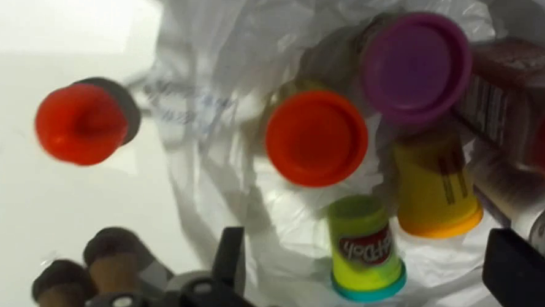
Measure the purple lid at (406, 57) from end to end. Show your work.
Physical size ≈ 4.7 cm
Edge pixels: (380, 30), (453, 104)
Size in pixels = √((453 - 380)² + (104 - 30)²) = 104 px
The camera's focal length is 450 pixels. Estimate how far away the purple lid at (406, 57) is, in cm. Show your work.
Distance from the camera = focal length × physical size / size in pixels = 450 × 4.7 / 104 = 20.3 cm
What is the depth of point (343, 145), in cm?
21.6
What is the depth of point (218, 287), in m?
0.12
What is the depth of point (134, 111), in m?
0.27
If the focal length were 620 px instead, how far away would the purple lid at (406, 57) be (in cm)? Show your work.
Distance from the camera = focal length × physical size / size in pixels = 620 × 4.7 / 104 = 28.0 cm
